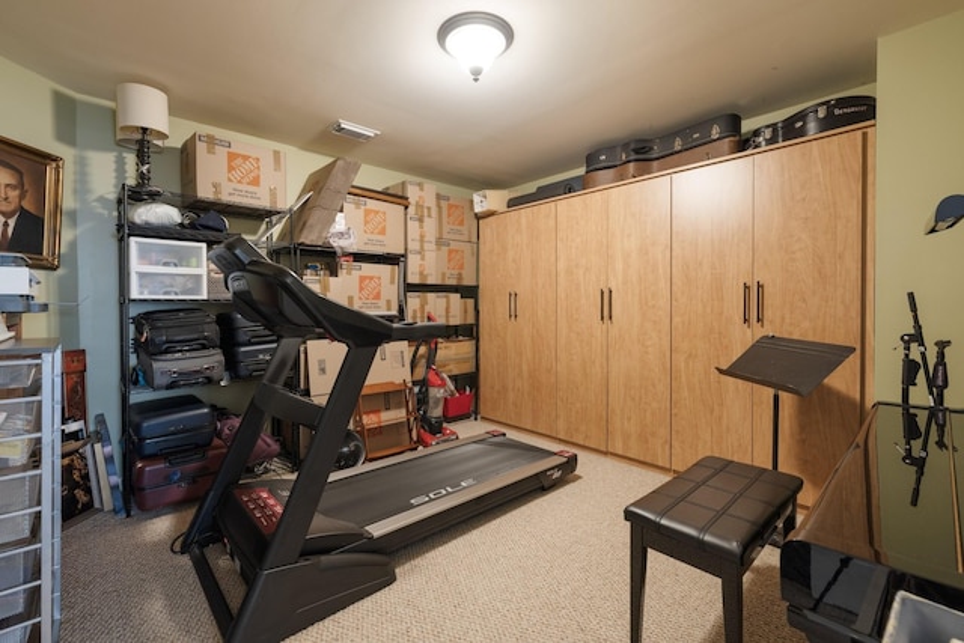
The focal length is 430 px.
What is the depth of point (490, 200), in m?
4.13
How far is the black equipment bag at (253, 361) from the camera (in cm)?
277.9
